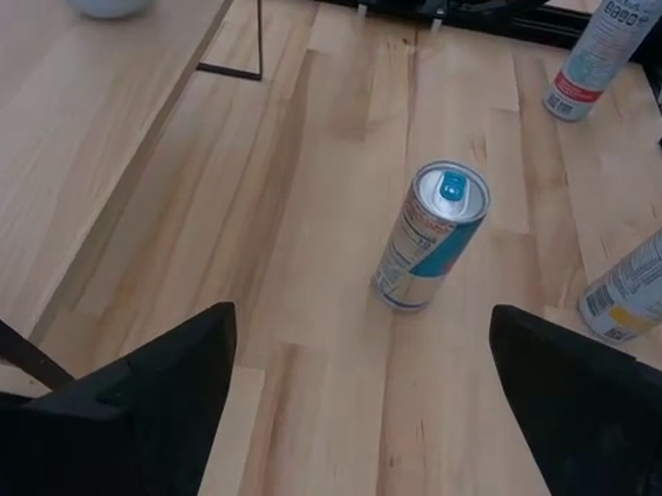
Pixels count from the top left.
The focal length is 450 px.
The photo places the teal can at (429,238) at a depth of 11.6 inches.
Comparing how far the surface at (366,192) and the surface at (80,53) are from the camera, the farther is the surface at (366,192).
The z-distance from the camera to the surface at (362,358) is 14.2 inches.
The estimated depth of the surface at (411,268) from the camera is 12.9 inches.
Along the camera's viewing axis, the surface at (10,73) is 11.3 inches out.
